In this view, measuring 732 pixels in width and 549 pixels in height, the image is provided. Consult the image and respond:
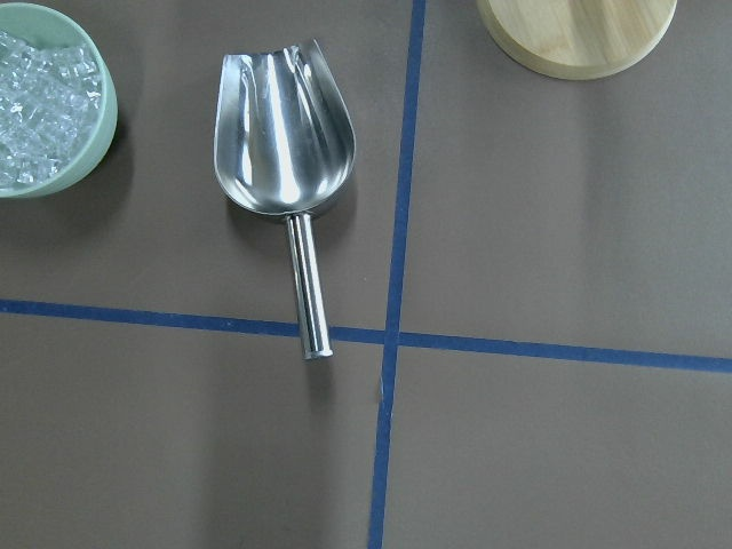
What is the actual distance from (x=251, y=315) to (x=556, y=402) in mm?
227

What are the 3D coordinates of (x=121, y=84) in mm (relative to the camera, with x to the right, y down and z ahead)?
(-190, -146, 408)

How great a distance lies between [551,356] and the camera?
37.7 cm

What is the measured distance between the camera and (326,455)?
37.4 centimetres

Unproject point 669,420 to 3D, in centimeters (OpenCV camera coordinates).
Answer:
(21.2, 10.4, 37.0)

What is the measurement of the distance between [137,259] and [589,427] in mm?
348

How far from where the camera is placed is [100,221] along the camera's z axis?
1.304ft

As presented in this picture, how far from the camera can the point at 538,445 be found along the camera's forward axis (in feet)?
1.217

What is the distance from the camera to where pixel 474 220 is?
1.278 ft

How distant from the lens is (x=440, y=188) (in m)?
0.393

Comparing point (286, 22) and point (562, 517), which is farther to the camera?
point (286, 22)

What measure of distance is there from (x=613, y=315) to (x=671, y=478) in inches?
4.67

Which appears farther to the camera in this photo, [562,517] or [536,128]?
[536,128]

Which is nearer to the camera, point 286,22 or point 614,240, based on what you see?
point 614,240

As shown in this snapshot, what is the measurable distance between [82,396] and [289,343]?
15.5 centimetres

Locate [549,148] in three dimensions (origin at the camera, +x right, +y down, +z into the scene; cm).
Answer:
(13.6, -9.3, 39.4)

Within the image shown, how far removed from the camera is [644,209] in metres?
0.387

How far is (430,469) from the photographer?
0.371 m

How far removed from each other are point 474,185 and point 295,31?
0.183 m

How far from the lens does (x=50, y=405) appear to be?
38.3cm

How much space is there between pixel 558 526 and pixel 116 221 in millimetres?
387
